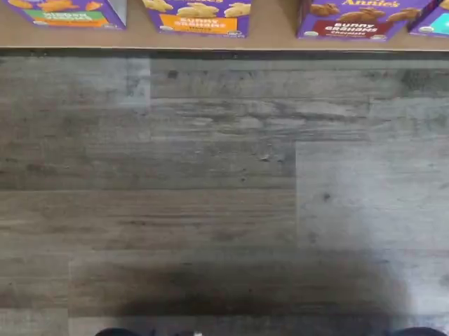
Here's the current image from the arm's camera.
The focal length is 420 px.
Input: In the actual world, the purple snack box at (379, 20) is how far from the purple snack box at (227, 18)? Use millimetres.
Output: 203
